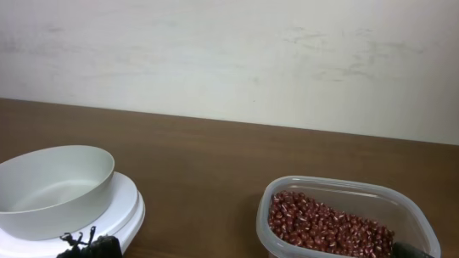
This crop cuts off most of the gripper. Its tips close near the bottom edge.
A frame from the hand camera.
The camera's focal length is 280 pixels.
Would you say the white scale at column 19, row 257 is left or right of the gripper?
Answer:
Left
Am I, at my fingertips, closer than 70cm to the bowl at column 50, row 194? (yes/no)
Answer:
Yes
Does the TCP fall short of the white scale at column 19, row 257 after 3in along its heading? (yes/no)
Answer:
Yes
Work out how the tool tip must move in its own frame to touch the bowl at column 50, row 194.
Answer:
Left 24.1cm, then down 10.5cm, then forward 19.3cm
